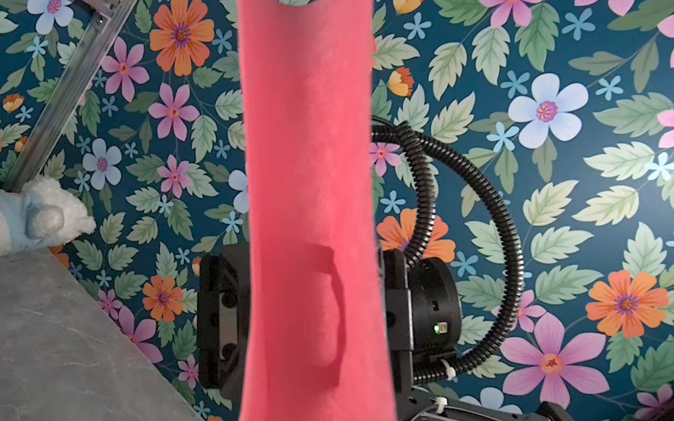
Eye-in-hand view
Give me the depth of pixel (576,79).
The camera is 64.3 centimetres from pixel (576,79).
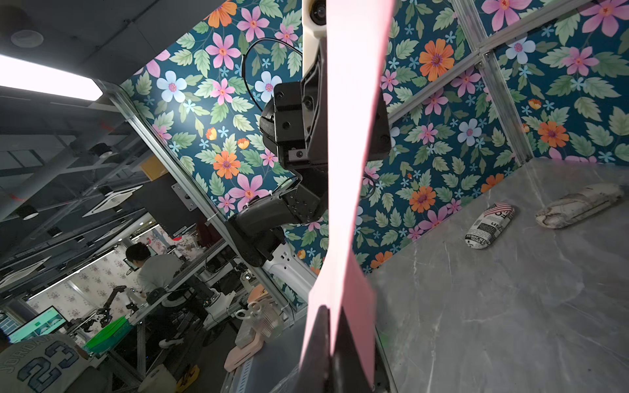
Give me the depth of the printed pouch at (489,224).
The camera is 60.2 centimetres from the printed pouch at (489,224).
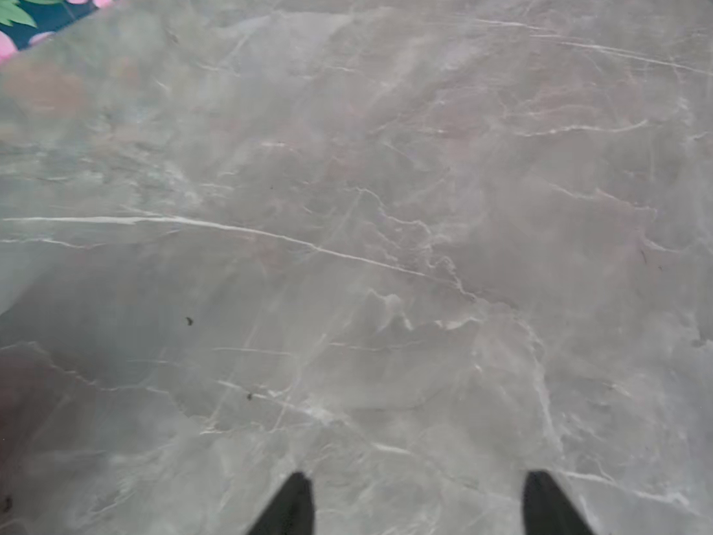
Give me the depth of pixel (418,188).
The camera is 28.8 centimetres from pixel (418,188).
